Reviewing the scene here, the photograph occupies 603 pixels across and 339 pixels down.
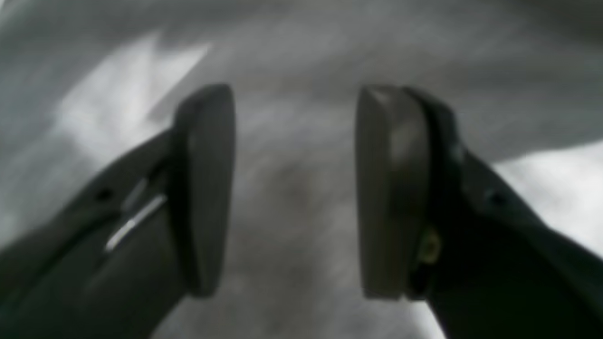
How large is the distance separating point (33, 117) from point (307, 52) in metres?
0.10

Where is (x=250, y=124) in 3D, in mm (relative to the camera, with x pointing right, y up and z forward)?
(-18, 16, 173)

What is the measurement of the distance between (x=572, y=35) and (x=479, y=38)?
0.03 m

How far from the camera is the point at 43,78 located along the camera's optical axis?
0.575 feet

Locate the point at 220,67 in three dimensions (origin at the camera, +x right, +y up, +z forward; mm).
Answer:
(-29, 37, 177)

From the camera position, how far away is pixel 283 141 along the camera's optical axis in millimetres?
172

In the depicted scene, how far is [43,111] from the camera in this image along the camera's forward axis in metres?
0.17

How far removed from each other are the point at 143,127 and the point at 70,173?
2.9 centimetres

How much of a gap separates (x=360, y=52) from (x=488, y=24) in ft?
0.16

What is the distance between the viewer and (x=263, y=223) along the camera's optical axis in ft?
0.55

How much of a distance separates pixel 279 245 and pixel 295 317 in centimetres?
2.4

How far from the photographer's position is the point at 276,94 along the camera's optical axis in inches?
6.90

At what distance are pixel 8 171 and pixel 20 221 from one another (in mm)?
18

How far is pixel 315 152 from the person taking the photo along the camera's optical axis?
0.562 ft

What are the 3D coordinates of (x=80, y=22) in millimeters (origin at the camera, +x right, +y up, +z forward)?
(-81, 54, 179)

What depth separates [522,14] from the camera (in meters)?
0.18

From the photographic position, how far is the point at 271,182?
6.70 inches

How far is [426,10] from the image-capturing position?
18.1cm
